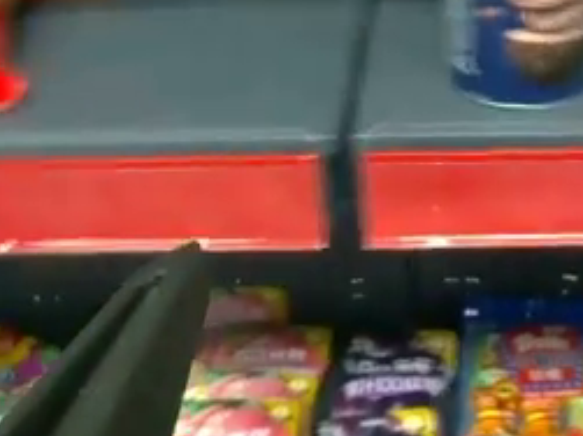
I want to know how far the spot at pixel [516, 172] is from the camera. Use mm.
300
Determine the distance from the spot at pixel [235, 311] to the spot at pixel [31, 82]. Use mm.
436
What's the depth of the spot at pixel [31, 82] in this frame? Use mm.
402
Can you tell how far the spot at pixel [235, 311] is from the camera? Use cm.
80.2
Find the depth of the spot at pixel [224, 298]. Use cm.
81.0
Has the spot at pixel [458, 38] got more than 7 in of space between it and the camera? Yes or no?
yes
